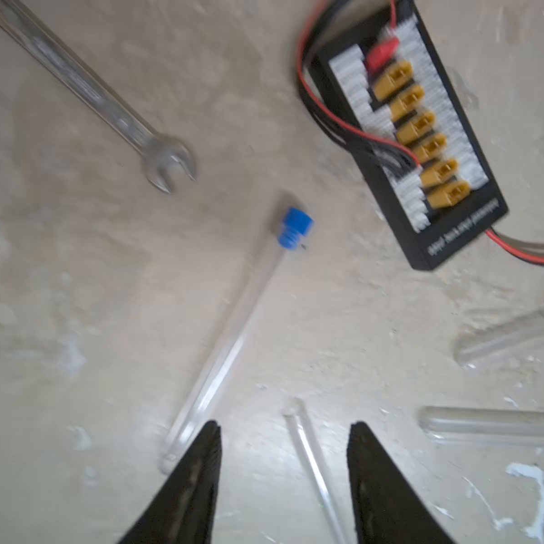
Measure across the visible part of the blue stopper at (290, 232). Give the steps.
Real size ≈ 2.3 cm
Edges: (282, 245), (304, 212)
Size in the image = √((304 − 282)² + (245 − 212)²) = 40 px
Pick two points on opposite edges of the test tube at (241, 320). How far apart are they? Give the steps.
Real size ≈ 17.0 cm
Edges: (162, 471), (300, 211)
Size in the image = √((300 − 162)² + (471 − 211)²) = 294 px
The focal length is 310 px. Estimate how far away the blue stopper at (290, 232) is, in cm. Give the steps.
Distance from the camera = focal length × real size ÷ size in the image = 310 × 2.3 ÷ 40 = 17.8 cm
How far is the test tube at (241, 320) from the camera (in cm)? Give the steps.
Distance from the camera = focal length × real size ÷ size in the image = 310 × 17.0 ÷ 294 = 17.9 cm
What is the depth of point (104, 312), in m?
0.175
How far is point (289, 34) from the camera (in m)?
0.185
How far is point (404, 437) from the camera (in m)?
0.214
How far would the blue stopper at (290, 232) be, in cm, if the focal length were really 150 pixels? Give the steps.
Distance from the camera = focal length × real size ÷ size in the image = 150 × 2.3 ÷ 40 = 8.6 cm
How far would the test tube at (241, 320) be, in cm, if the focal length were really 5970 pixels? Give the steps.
Distance from the camera = focal length × real size ÷ size in the image = 5970 × 17.0 ÷ 294 = 345.2 cm
